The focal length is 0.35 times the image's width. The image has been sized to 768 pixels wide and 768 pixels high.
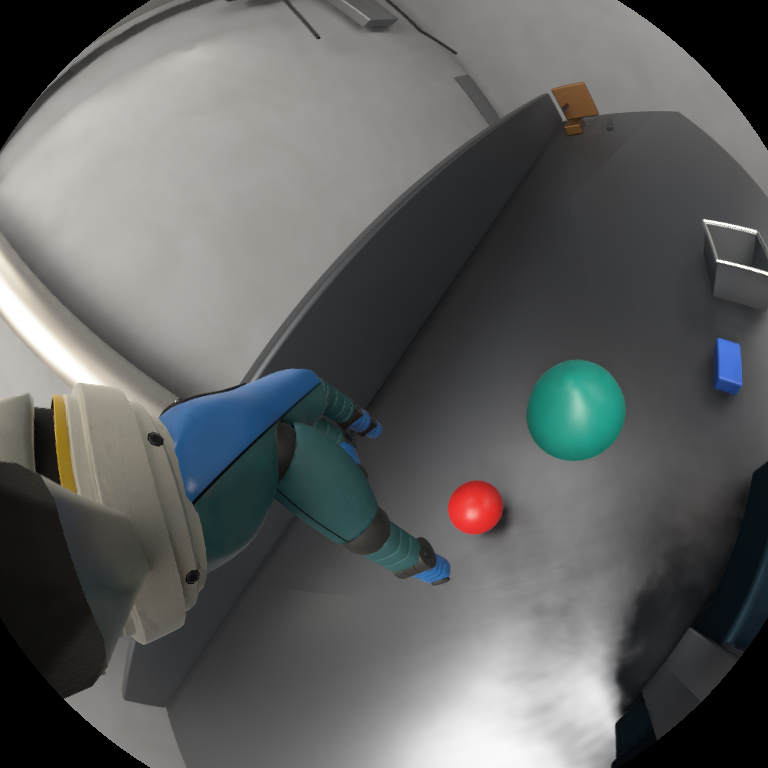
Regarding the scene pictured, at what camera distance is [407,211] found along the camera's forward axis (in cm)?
41.9

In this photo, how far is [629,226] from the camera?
0.929 feet

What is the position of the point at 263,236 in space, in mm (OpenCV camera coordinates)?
(-413, -505, 770)

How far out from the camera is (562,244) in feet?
1.237

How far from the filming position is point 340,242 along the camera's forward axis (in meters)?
0.934

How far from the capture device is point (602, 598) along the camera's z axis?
12.5cm

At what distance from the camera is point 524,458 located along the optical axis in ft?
0.847

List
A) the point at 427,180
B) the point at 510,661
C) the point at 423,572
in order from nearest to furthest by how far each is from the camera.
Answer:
the point at 423,572 → the point at 510,661 → the point at 427,180

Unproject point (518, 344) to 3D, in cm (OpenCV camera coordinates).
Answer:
(18.7, -5.5, 34.3)

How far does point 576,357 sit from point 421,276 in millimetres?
307

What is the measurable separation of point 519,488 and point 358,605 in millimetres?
249

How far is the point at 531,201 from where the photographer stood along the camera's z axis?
515 millimetres

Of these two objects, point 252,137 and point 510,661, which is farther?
point 252,137

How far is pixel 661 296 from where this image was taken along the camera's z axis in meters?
0.210

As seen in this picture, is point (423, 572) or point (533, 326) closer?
point (423, 572)

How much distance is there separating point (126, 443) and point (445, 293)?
1.823ft

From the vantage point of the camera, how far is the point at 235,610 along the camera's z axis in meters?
0.380

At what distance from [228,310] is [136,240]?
0.432 metres

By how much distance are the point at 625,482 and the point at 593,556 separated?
0.245 feet

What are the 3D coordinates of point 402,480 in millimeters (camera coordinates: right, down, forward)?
(25, 129, 346)

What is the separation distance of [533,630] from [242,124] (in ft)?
4.626

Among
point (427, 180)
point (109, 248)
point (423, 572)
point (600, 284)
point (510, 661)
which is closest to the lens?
point (423, 572)

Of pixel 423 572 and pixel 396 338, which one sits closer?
pixel 423 572
